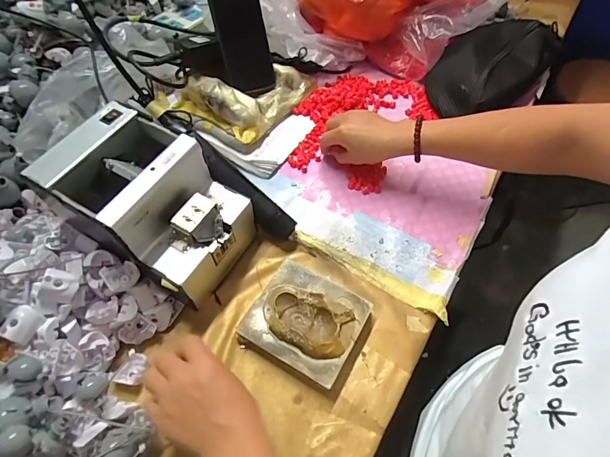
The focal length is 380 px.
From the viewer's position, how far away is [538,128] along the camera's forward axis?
401 mm

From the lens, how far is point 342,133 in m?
0.495

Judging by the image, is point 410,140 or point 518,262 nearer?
point 410,140

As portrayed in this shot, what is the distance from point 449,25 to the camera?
61.6cm

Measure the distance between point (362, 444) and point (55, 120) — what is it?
58.1 centimetres

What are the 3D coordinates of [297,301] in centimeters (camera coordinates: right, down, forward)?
(-0.9, 8.1, 41.9)

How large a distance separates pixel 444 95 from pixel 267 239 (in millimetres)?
373

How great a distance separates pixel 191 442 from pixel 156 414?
0.043 m

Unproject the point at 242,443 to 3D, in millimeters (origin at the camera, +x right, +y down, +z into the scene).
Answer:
(-49, 168, 293)

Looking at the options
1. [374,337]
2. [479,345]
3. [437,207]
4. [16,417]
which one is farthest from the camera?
[479,345]

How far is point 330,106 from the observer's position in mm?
613

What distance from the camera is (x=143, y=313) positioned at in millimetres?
411

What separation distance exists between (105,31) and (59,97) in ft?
0.375

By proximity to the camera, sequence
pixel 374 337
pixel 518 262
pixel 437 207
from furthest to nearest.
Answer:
pixel 518 262 → pixel 437 207 → pixel 374 337

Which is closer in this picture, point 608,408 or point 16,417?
point 608,408

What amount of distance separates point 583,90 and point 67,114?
1.518m

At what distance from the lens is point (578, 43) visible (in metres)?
1.255

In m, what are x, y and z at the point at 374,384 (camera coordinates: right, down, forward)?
(0.074, 0.165, 0.397)

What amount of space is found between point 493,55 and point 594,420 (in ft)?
2.014

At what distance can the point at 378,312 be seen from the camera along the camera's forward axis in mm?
432

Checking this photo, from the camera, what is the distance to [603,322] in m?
0.186

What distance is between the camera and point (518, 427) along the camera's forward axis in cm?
18.7

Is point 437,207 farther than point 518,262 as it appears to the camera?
No
